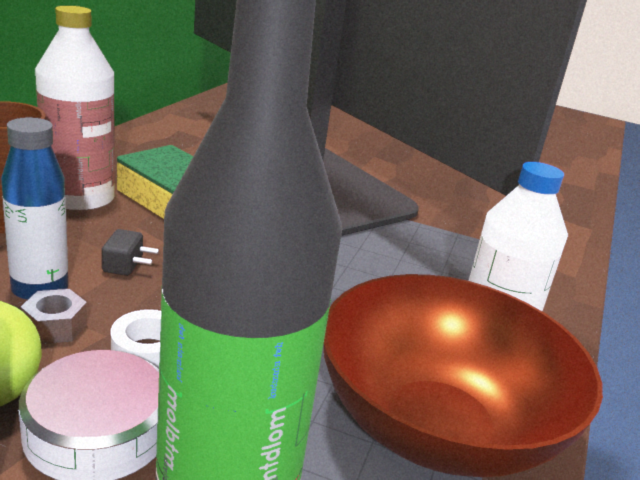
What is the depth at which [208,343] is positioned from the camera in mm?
288

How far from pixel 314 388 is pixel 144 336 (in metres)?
0.223

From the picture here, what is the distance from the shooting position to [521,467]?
1.286 feet

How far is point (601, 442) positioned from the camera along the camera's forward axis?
177.7 centimetres

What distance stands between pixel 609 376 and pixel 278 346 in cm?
197.6

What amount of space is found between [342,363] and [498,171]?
214 millimetres

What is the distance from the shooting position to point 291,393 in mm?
309

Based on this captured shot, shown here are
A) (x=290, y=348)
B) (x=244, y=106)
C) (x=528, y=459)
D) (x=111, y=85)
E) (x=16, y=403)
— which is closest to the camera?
(x=244, y=106)

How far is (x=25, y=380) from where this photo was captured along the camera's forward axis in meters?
0.424

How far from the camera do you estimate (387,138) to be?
3.250ft

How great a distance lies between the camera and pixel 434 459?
15.31 inches

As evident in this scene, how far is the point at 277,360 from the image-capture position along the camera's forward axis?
0.964ft

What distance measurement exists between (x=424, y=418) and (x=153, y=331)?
0.205 metres

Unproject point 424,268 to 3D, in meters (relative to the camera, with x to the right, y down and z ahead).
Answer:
(0.100, 0.027, 0.668)

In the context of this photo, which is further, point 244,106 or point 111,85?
point 111,85

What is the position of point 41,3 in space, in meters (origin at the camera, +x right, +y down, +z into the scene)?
(-0.383, -0.325, 0.962)

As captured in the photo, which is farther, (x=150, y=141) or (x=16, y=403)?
(x=150, y=141)
